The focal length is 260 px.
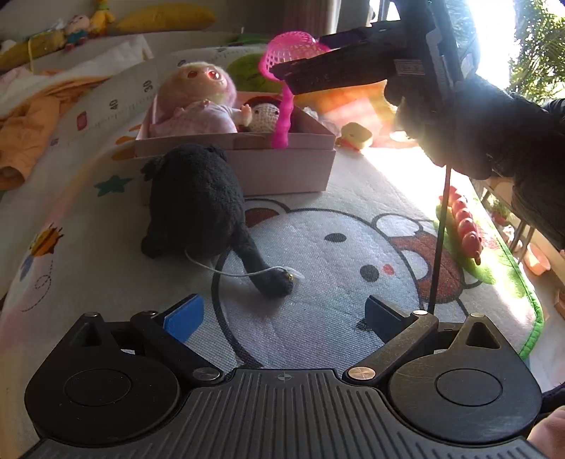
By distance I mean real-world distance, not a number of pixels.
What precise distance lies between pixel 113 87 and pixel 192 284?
0.656m

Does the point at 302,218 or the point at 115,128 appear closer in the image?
the point at 302,218

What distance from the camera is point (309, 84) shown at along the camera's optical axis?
0.577 feet

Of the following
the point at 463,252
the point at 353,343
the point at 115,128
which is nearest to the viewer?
the point at 353,343

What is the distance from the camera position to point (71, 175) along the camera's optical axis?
424mm

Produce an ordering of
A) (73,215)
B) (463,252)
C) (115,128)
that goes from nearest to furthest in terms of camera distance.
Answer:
(73,215), (463,252), (115,128)

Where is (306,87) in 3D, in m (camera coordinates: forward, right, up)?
(0.179, 0.018, 0.112)

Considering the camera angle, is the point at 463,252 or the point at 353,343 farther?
the point at 463,252

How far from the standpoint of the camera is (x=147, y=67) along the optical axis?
1.677ft

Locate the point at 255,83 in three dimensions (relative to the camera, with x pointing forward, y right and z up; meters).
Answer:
(0.472, -0.055, 0.304)

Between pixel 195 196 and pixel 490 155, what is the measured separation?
226 millimetres

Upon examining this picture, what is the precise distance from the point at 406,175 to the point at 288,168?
23.0 centimetres

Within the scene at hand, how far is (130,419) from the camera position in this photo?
40 millimetres

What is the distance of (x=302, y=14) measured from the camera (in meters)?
0.726

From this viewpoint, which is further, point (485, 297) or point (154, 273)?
point (485, 297)

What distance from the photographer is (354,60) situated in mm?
145

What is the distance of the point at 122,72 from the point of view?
0.520 m

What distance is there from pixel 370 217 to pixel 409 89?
0.147 m

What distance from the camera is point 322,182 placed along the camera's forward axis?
0.934 ft

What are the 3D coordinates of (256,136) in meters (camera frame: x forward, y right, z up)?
(0.225, -0.024, 0.087)

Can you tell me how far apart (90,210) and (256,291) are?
0.189 metres

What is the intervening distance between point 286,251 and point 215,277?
6.2cm

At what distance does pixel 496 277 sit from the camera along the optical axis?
23.1 cm
